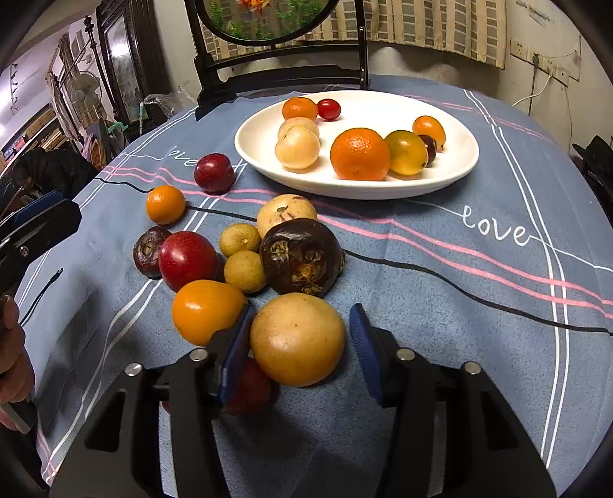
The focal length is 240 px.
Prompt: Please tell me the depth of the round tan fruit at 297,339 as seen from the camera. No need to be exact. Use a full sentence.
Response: The distance between the lens and the round tan fruit at 297,339 is 4 inches.

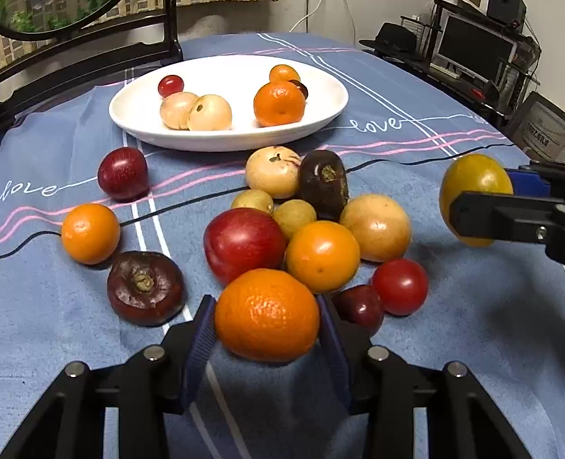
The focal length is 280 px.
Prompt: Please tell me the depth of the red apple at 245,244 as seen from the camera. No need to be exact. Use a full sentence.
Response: The distance between the lens and the red apple at 245,244 is 5 inches.

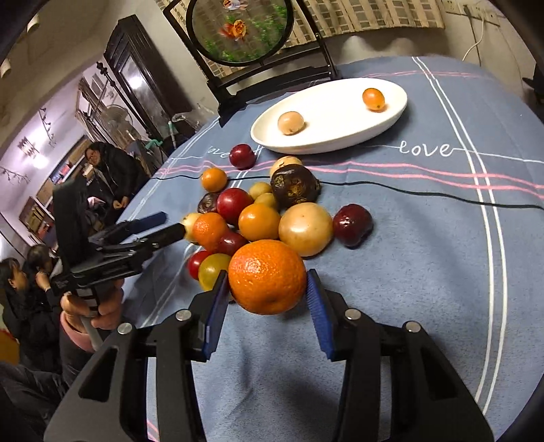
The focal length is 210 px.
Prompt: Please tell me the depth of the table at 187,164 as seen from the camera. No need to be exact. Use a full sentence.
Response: The distance between the lens and the table at 187,164 is 18 inches.

